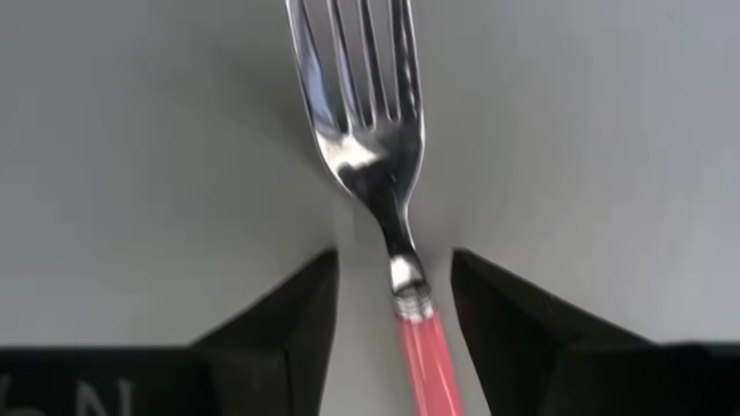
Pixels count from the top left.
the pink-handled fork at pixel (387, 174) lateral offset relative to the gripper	0.6 centimetres left
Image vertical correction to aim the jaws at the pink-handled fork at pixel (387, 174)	up
